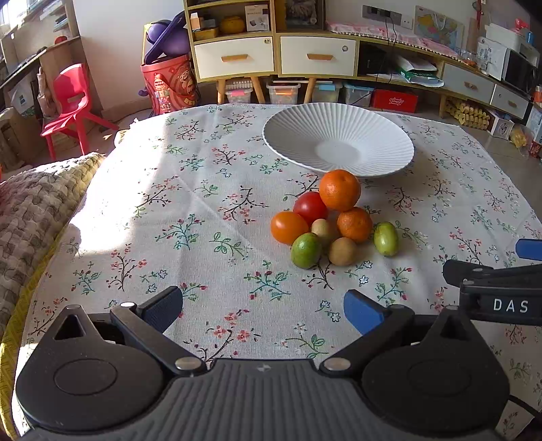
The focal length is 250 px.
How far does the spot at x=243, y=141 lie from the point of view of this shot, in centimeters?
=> 37.9 centimeters from the camera.
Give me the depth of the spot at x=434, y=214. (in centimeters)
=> 26.6 centimeters.
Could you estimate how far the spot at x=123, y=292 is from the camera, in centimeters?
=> 21.7 centimeters or so.
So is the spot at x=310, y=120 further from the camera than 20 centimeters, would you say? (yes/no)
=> Yes.
